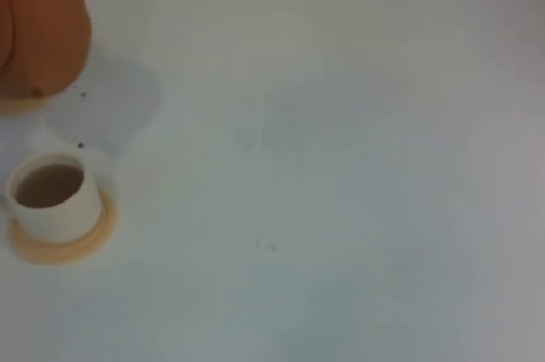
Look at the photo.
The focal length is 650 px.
Determine the physical width of the filled cup. Measure in inches. Return JSON.
=> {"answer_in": 2}
Depth of the teapot from the viewer in inches? Return JSON.
=> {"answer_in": 16}
